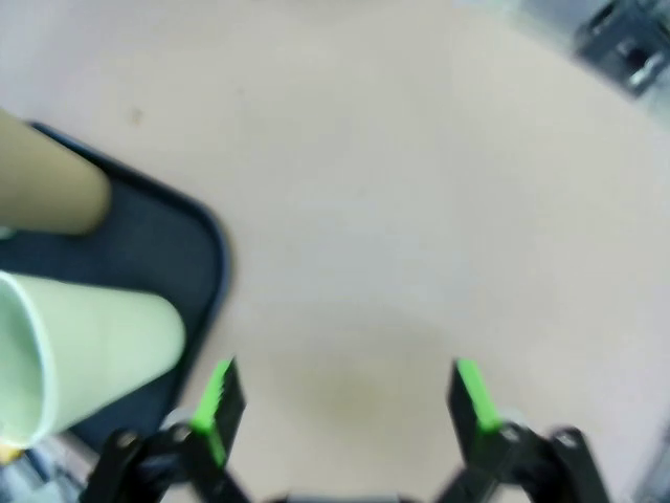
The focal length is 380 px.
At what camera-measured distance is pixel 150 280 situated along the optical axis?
0.287 m

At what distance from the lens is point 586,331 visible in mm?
264

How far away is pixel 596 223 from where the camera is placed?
26.9cm

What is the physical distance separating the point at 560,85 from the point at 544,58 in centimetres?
3.1

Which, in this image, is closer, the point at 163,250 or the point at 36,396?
the point at 36,396

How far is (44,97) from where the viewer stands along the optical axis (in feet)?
1.022

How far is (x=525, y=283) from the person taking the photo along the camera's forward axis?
270 millimetres

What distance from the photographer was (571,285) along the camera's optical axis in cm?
26.7

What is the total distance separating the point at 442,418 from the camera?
269 millimetres

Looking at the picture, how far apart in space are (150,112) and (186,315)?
18.6cm

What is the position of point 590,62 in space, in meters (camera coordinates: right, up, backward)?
(0.968, 0.766, -1.097)

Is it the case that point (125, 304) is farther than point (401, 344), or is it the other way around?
point (401, 344)

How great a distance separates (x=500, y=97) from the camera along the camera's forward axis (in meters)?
0.282

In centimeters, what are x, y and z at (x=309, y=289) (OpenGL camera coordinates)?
(-2.3, -2.1, -28.1)

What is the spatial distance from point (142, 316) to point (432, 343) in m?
0.205

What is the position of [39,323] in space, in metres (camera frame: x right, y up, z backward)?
(-0.128, -0.027, -0.125)

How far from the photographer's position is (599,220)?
26.9 cm

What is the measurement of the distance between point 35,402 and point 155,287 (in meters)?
0.143

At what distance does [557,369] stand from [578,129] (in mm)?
207

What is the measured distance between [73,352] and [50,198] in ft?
0.474

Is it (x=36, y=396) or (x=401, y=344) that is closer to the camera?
(x=36, y=396)
